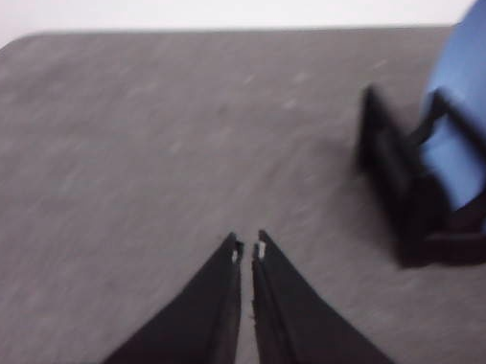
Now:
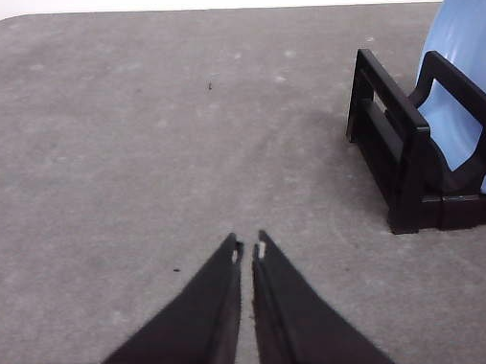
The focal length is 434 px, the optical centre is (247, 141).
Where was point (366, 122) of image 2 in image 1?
[375, 153]
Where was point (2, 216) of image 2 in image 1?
[23, 238]
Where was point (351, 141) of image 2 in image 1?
[360, 171]
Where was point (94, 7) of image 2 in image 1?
[112, 25]
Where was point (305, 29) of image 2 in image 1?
[317, 52]
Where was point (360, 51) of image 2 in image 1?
[370, 85]
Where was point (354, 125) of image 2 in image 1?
[363, 155]
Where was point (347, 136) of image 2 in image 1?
[357, 165]
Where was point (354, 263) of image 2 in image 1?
[361, 297]
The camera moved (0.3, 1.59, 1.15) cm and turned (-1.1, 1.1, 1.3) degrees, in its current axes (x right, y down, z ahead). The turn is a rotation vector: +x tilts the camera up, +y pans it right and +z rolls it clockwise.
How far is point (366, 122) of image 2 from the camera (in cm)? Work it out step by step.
Same point in image 1: (375, 153)
Lens distortion: small
With the camera's turn undone = (375, 153) rotated by (1.1, -1.1, -1.3) degrees = (366, 142)
Parallax in y = 142 − 122 = 20 px
Pixels from centre = 142 − 141 = 1 px
Depth = (focal length × move down − pixels from centre × move ahead) ÷ parallax = (434 × 1.59 − 1 × 1.15) ÷ 20 = (690.06 − 1.15) ÷ 20 = 688.91 ÷ 20 = 34.4 cm
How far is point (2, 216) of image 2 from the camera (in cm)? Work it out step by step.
Same point in image 1: (23, 238)
Lens distortion: small
With the camera's turn undone = (23, 238) rotated by (1.1, -1.1, -1.3) degrees = (16, 235)
Parallax in y = 235 − 216 = 19 px
Pixels from centre = 235 − 141 = 94 px
Depth = (focal length × move down − pixels from centre × move ahead) ÷ parallax = (434 × 1.59 − 94 × 1.15) ÷ 19 = (690.06 − 108.1) ÷ 19 = 581.96 ÷ 19 = 30.6 cm
